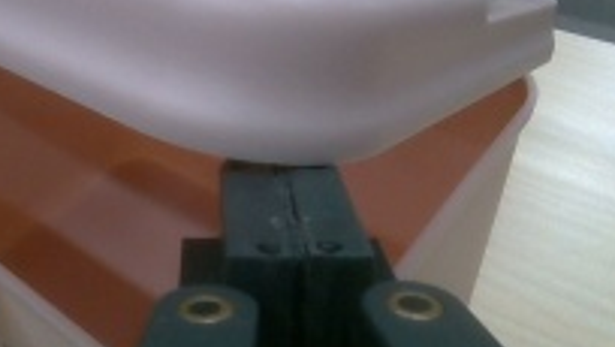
- Between point (x=191, y=40) and point (x=529, y=288), which is at greater depth?
- point (x=529, y=288)
- At what distance from the camera does point (x=128, y=285) appear? Round it.
- 12 in
- Report the depth value at point (x=137, y=300). Round it.
- 12 in
- Estimate how far point (x=191, y=40) lies from point (x=137, y=300) in the physical scene. Round it.
- 9 in
